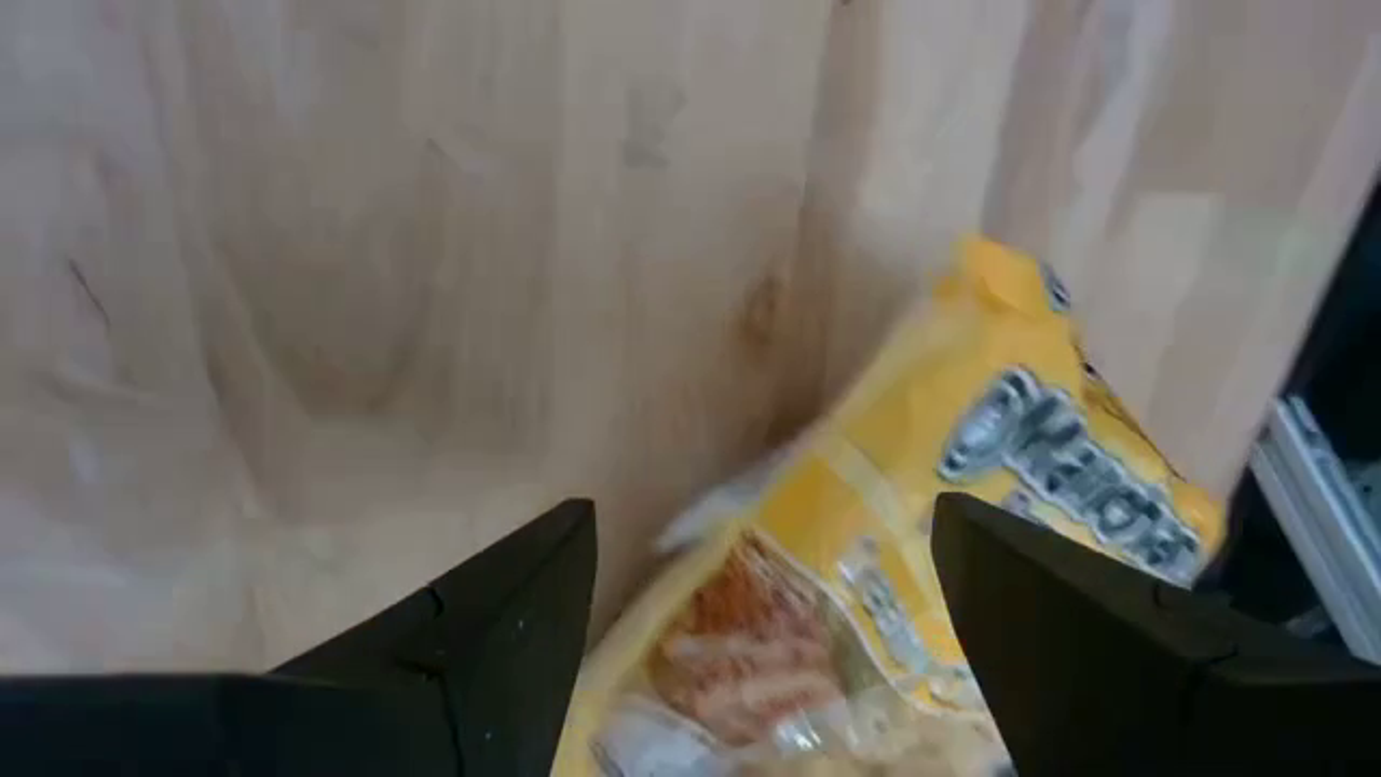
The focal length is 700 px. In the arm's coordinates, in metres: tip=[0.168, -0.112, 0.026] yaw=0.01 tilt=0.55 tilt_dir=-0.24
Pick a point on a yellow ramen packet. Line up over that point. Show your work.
Yellow ramen packet: at (780, 665)
Spot straight below the gripper: (666, 432)
Gap right in the picture ~ 0.001 m
Gap up in the picture ~ -0.028 m
Picture right, in the arm's axes = (cos(yaw), sin(yaw)) = (cos(0.01), sin(0.01)) = (1.000, 0.010)
Picture up, in the arm's axes = (-sin(yaw), cos(yaw)) = (-0.010, 1.000)
Move = gap right * picture right + gap up * picture up = 0.001 * (1.000, 0.010) + (-0.028) * (-0.010, 1.000) = (0.001, -0.028) m
Goal = tip + move = (0.168, -0.112) + (0.001, -0.028) = (0.169, -0.140) m
Distance to move = sqrt(0.001**2 + (-0.028)**2) = 0.028 m
Lined up already (within 0.02 m)? 0.028 >= 0.02, so no
